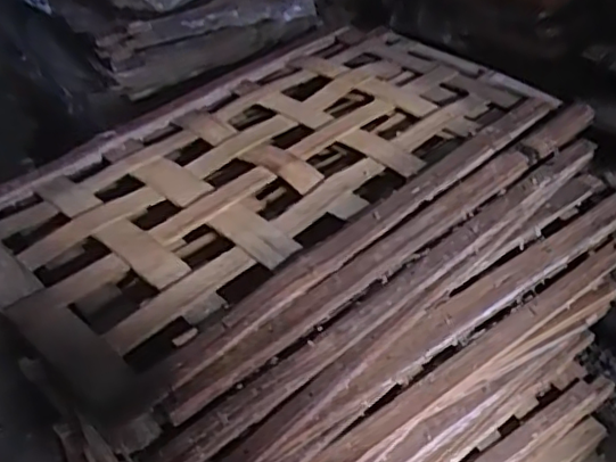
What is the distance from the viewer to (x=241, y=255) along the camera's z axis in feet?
1.881

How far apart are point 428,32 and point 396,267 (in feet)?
1.842

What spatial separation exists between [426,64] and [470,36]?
27.1 cm

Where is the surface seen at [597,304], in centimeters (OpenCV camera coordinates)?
(33.4, 8.5, 77.6)

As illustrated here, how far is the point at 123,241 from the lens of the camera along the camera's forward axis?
0.610m

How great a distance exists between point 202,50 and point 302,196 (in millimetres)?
341

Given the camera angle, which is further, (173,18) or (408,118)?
(173,18)

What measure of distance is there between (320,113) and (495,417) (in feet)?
1.301

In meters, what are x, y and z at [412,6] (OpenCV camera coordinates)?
(0.165, -0.352, 1.078)

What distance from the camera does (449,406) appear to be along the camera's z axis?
723 mm

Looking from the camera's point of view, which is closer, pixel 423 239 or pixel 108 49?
pixel 423 239

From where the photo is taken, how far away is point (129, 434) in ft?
1.607

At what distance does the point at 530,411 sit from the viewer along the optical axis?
0.848 m

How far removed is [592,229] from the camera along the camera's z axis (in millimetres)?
707

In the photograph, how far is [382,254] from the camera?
0.578 meters

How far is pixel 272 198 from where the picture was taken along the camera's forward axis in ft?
2.131

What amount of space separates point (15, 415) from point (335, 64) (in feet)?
2.413

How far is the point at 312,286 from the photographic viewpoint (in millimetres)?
546

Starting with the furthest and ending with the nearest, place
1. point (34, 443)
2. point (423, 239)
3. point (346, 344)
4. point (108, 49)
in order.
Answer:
point (34, 443)
point (108, 49)
point (423, 239)
point (346, 344)

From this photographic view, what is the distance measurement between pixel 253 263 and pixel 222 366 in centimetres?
9.7

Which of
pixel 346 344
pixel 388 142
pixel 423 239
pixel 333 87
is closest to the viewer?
pixel 346 344

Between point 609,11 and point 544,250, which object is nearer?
point 544,250

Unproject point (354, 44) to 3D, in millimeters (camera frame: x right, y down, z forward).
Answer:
(57, -225, 837)
